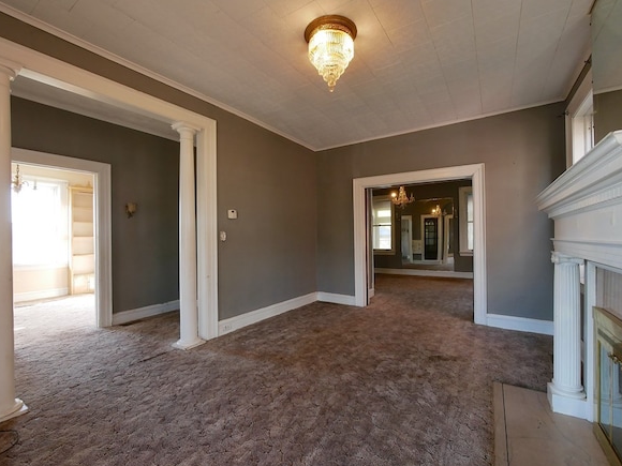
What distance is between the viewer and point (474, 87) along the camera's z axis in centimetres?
301

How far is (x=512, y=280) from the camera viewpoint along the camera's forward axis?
3.54m

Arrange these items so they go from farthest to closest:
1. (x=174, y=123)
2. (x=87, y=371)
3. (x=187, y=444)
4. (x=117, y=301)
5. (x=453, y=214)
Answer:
(x=453, y=214)
(x=117, y=301)
(x=174, y=123)
(x=87, y=371)
(x=187, y=444)

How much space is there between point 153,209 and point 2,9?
277 cm

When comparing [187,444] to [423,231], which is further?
[423,231]

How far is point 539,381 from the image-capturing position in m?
2.20

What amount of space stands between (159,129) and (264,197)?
6.34ft

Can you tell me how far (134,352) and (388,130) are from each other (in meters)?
4.31

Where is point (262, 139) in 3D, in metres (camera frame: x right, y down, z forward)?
(-0.70, -1.34, 4.08)

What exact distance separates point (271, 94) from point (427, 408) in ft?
10.9

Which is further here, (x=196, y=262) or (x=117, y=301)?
(x=117, y=301)

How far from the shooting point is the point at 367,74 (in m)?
2.77

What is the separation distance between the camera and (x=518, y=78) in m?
2.83

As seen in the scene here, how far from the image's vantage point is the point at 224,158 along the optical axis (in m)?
3.51

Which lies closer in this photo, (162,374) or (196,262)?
(162,374)

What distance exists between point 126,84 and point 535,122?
450cm

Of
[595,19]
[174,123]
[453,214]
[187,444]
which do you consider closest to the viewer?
[187,444]

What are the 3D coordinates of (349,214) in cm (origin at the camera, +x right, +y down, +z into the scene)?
(66, -31, 485)

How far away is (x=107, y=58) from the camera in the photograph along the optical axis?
2.47m

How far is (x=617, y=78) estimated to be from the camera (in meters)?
1.60

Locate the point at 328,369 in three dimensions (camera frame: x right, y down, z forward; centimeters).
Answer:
(16, 123, 249)

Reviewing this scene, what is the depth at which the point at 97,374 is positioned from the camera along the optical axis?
8.03ft

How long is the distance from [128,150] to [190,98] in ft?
5.54
